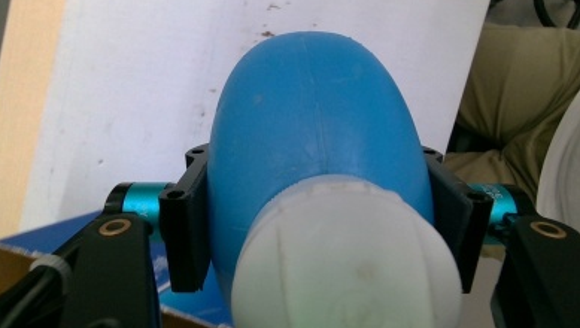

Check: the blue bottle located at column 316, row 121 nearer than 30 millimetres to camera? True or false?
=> False
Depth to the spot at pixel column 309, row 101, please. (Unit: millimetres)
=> Close to 85 millimetres.
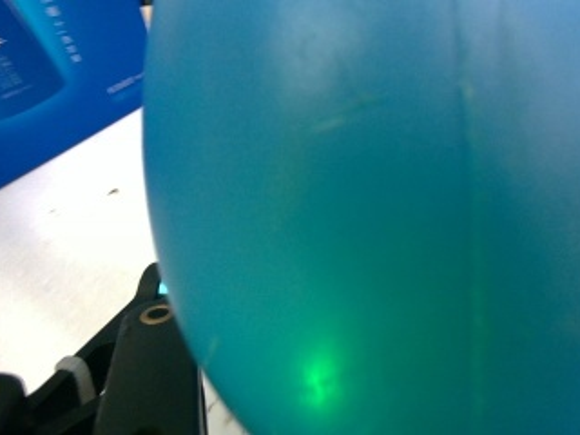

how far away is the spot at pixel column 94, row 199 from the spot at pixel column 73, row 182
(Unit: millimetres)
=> approx 34 millimetres
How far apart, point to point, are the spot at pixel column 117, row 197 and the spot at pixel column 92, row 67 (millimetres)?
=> It comes to 120 millimetres.
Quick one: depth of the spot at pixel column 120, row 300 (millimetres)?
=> About 233 millimetres.
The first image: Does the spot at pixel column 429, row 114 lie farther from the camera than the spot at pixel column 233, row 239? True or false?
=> True
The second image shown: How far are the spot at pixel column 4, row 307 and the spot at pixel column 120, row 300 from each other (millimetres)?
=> Around 68 millimetres, point to point.
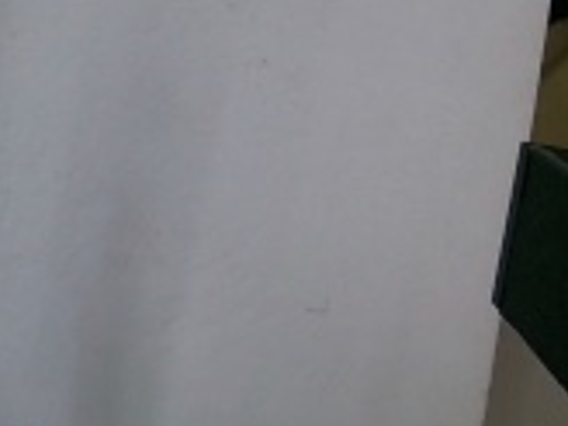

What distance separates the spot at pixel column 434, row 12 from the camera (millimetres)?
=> Roughly 243 millimetres from the viewpoint.
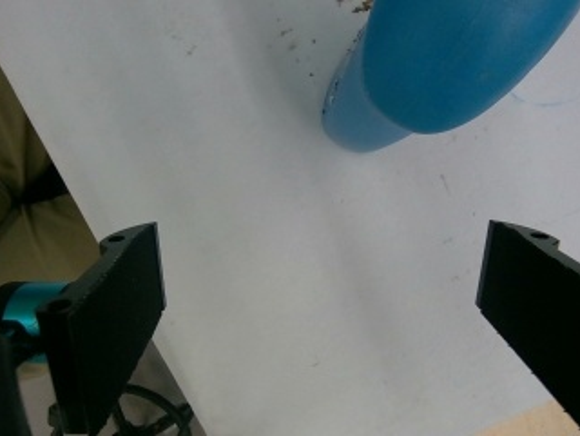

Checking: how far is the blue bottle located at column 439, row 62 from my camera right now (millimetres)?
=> The camera is 105 millimetres from the blue bottle located at column 439, row 62.
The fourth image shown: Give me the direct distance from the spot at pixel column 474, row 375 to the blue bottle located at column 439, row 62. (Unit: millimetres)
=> They're about 259 millimetres apart.
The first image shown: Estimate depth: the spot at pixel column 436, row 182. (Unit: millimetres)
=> 92 millimetres, roughly.
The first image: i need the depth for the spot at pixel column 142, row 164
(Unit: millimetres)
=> Looks like 398 millimetres.
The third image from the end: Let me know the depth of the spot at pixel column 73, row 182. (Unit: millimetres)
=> It's roughly 314 millimetres from the lens.
